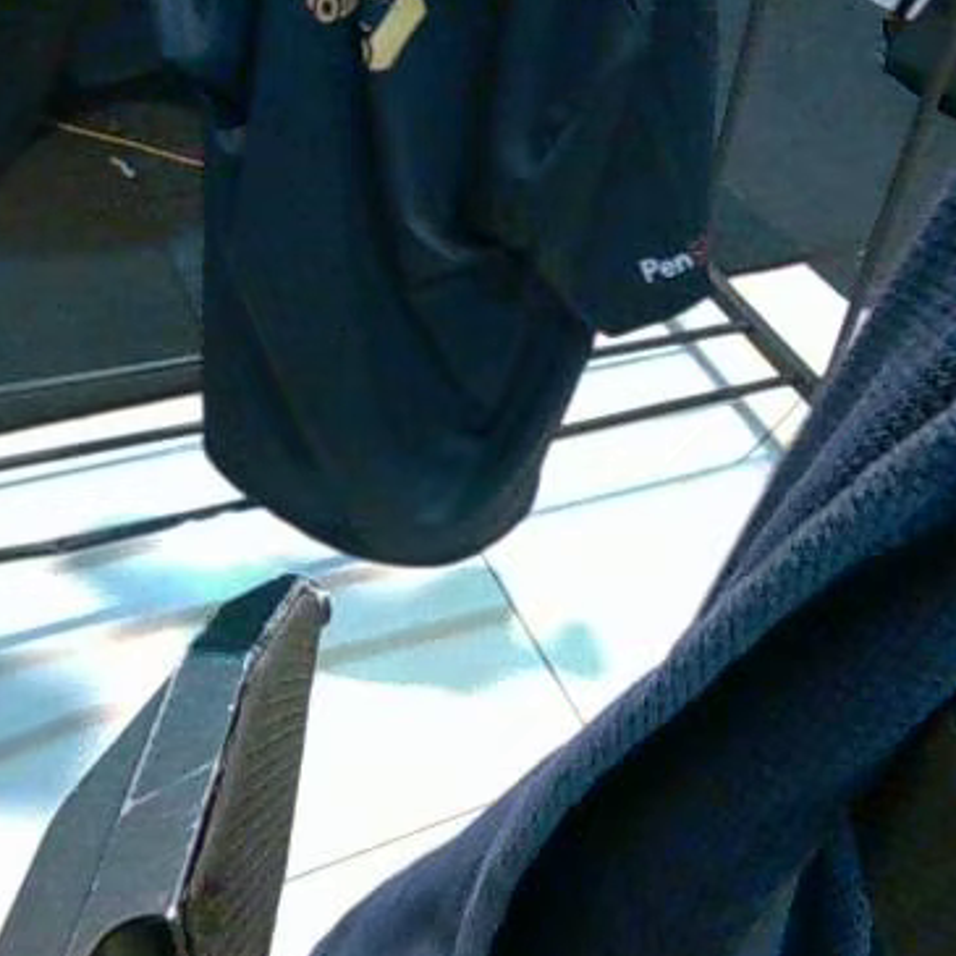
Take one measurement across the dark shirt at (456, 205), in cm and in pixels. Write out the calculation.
Physical span ≈ 34.0 cm
Opposite edges: (205, 205), (708, 205)
Apparent span = 708 − 205 = 503 px
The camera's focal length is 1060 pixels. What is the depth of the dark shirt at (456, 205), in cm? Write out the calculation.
Distance = focal length × physical span ÷ apparent span = 1060 × 34.0 ÷ 503 = 71.7 cm
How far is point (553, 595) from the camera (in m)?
1.079
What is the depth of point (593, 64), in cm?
62.5
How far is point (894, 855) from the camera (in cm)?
8.2
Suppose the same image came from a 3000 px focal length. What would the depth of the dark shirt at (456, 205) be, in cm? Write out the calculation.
Distance = focal length × physical span ÷ apparent span = 3000 × 34.0 ÷ 503 = 202.8 cm
